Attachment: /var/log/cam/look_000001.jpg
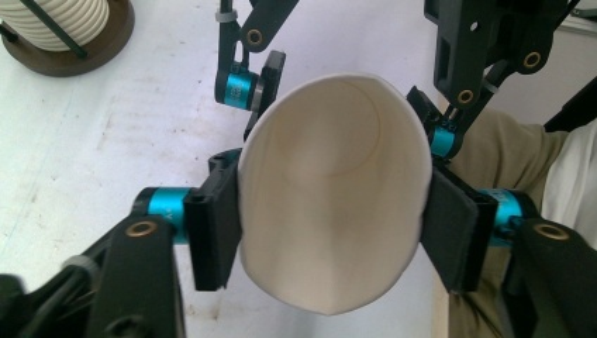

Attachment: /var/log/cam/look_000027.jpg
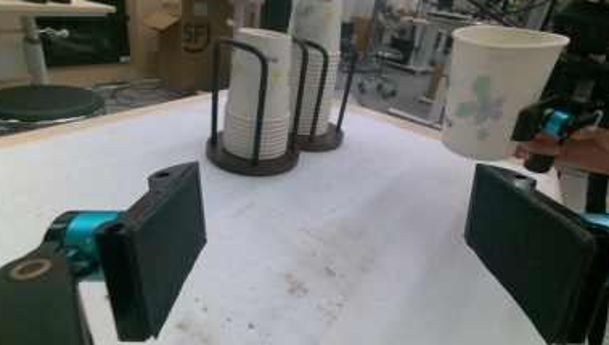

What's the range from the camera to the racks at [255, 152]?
36.1 cm
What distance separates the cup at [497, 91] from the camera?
22.2 cm
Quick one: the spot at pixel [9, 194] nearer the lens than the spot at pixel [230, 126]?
yes
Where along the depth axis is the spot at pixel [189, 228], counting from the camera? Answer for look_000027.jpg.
9.1 cm
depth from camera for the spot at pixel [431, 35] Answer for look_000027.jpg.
442.7 cm
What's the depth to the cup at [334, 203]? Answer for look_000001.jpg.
12.3 cm
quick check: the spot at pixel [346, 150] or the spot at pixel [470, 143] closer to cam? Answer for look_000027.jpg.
the spot at pixel [470, 143]
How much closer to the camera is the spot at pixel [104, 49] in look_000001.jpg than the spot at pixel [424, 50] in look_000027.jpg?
422.9 cm
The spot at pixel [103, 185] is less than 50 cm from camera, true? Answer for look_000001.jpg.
yes
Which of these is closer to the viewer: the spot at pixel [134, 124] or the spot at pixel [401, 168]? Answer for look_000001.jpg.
the spot at pixel [401, 168]
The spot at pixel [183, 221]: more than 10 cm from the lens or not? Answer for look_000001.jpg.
no
